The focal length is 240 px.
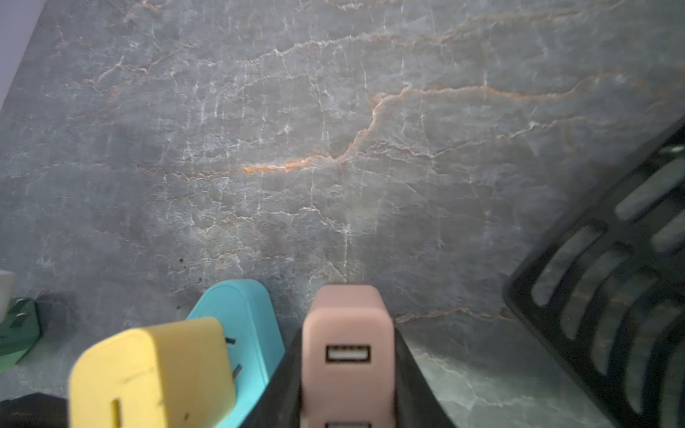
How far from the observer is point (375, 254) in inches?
5.19

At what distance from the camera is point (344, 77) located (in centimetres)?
15.6

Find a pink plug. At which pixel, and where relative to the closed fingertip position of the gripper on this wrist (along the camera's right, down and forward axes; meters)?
[346, 356], offset (0.000, -0.012, -0.028)

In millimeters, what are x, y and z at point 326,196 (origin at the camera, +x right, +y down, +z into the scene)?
(-10, -7, 146)

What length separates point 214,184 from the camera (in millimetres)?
173

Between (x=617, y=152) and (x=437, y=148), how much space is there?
0.252 feet

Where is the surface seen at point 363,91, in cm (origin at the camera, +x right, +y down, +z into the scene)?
(1.3, -6.9, 15.1)

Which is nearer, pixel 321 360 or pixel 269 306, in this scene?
pixel 321 360

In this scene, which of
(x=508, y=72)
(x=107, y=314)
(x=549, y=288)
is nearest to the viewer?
(x=549, y=288)

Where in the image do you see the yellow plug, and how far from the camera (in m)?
(152, 378), 0.074 m

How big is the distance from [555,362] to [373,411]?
0.297 feet

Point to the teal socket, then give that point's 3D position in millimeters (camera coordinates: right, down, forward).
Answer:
[241, 315], at (-50, 48, 117)

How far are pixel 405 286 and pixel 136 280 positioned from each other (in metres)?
0.196

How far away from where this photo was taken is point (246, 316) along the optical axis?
0.117 meters

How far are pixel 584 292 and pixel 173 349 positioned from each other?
165mm

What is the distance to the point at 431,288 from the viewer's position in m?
0.121

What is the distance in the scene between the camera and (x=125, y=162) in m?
0.206

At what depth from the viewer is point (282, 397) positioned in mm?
66

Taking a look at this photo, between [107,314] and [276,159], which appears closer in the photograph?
[276,159]

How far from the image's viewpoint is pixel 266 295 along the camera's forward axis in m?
0.137
